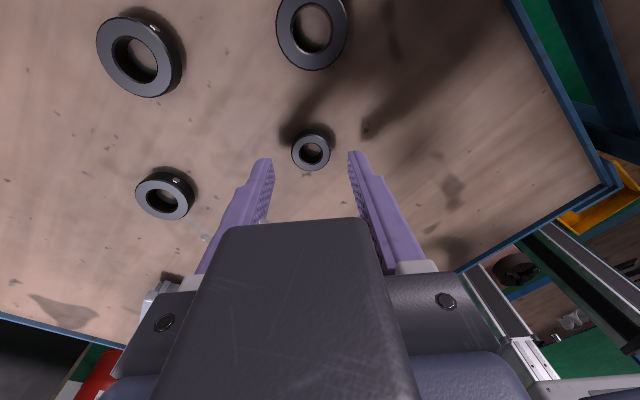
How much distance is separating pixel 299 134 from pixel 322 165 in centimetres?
2.9

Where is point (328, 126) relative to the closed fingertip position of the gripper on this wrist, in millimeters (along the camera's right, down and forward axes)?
(13, -32, 16)

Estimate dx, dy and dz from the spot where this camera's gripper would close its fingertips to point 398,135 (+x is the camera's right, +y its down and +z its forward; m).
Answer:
(0.068, -0.027, 0.022)

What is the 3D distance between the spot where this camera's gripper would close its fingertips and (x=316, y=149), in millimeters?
31

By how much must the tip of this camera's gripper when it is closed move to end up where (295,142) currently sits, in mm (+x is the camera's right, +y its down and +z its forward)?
(-11, -18, 8)

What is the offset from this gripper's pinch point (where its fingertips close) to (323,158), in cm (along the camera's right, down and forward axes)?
(0.9, -0.8, 1.5)

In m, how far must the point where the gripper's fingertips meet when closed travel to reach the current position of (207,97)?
0.087

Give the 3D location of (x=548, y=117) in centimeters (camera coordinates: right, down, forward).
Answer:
(17.7, -6.4, 18.6)

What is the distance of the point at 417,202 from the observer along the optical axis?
0.226 m

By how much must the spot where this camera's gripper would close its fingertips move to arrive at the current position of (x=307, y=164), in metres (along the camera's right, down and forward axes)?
(-0.003, -0.003, 0.018)

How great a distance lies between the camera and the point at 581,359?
283.0 cm

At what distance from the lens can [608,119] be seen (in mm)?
205

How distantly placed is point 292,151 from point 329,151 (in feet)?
0.091

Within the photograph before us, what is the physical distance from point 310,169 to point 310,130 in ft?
0.096

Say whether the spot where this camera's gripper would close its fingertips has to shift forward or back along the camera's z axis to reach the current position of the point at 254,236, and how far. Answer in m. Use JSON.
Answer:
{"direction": "back", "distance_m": 0.119}

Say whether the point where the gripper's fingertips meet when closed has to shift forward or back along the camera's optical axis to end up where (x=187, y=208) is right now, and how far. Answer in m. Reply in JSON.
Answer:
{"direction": "forward", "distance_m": 0.036}

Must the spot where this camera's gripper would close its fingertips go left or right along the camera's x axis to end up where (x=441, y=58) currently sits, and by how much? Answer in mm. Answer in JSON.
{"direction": "right", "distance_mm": 88}

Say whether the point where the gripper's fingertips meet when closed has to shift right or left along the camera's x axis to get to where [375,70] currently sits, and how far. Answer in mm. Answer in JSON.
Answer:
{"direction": "right", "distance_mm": 44}

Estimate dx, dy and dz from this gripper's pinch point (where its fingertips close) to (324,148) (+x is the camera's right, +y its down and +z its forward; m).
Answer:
(0.010, -0.014, 0.011)

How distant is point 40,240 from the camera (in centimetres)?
23.4
